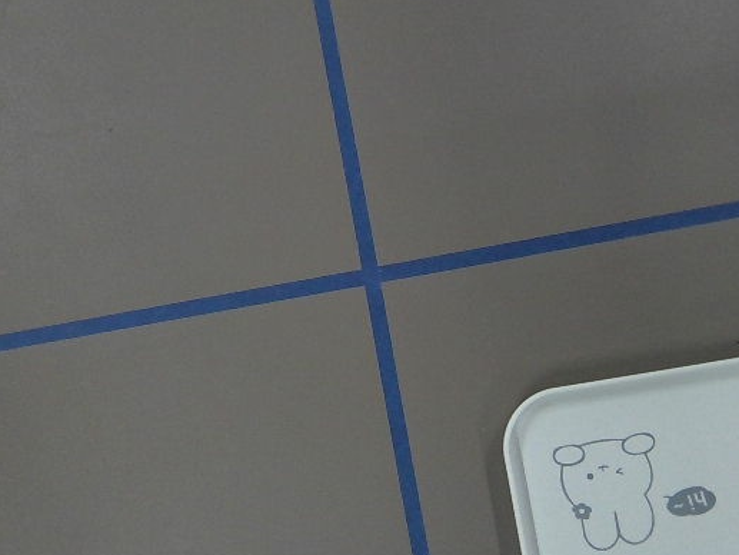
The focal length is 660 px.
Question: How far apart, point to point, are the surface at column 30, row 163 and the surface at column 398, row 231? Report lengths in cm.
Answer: 23.4 cm or so.

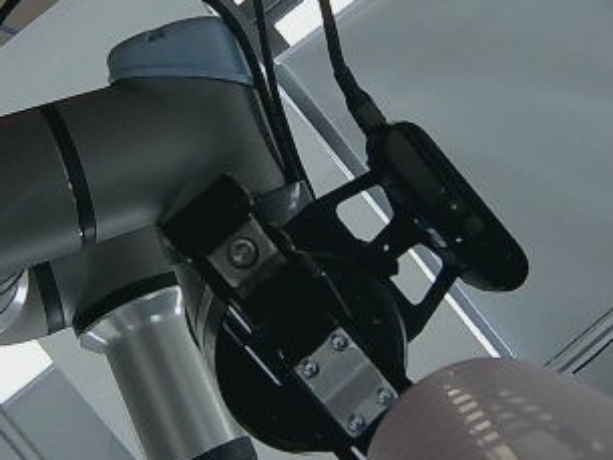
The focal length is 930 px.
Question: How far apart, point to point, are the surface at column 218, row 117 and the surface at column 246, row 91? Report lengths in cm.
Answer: 3.0 cm or so.

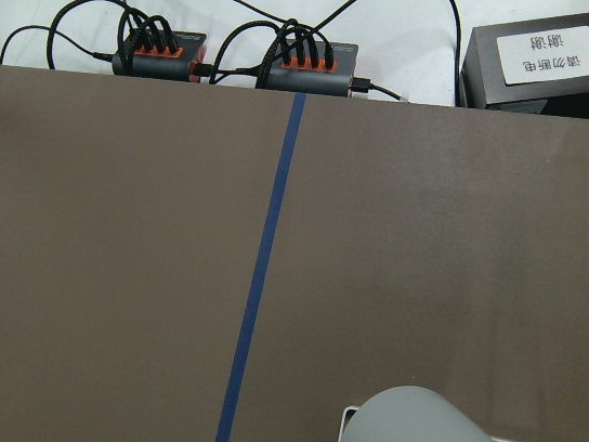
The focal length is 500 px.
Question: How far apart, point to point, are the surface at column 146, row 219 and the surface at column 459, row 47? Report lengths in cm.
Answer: 36.5 cm or so.

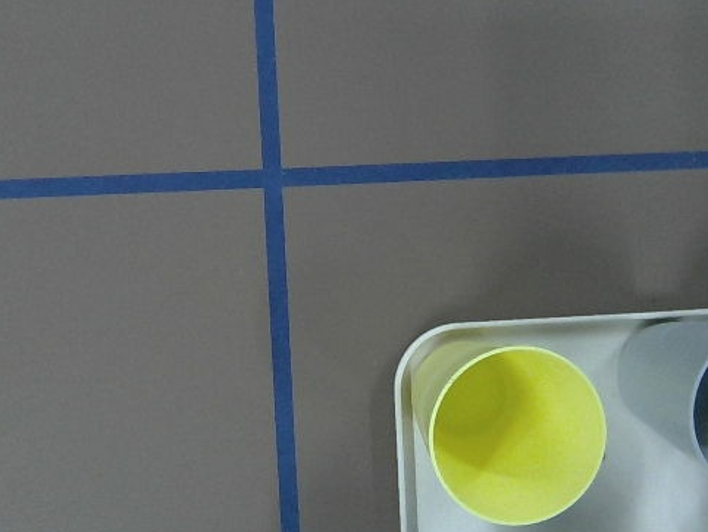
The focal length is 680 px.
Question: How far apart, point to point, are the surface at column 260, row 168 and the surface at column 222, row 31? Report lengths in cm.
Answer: 7.3 cm or so.

